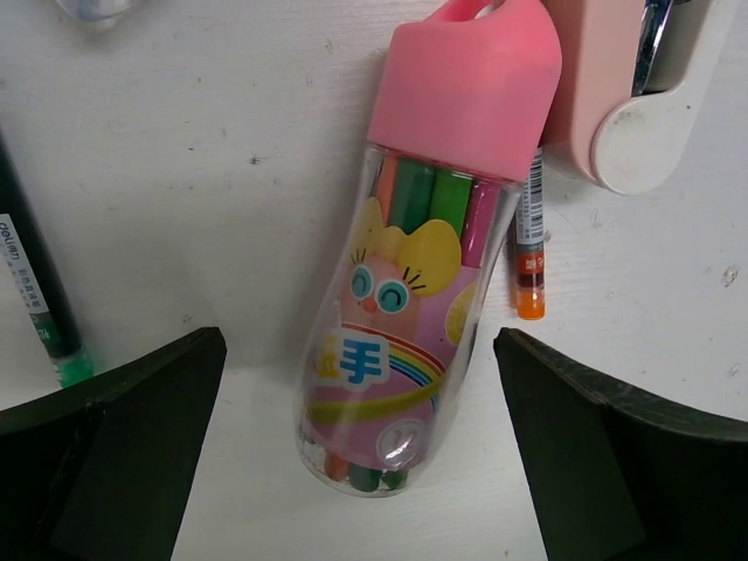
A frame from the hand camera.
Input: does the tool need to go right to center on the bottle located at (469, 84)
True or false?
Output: true
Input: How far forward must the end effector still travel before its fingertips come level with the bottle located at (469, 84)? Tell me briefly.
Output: 1.2 cm more.
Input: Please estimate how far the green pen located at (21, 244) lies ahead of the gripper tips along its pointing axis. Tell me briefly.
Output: Looks like 0.6 cm.
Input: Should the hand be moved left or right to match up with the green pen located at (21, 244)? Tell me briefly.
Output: My answer: left.
